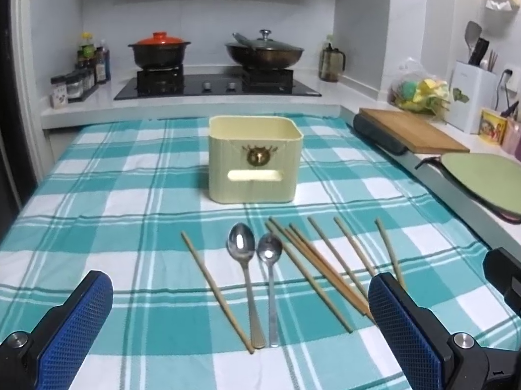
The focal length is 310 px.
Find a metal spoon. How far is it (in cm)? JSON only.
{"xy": [270, 247], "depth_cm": 42.4}
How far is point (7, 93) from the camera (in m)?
0.714
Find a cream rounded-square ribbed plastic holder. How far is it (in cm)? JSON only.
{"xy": [253, 153], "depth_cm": 49.8}
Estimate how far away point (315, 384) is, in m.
0.255
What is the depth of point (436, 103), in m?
0.895
